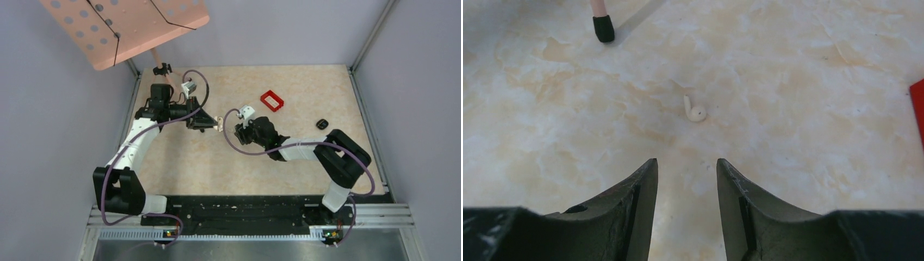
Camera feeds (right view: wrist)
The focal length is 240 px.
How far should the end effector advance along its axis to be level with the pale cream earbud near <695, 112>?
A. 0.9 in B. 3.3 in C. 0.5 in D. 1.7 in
B. 3.3 in
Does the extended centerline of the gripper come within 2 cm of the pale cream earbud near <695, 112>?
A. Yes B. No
B. No
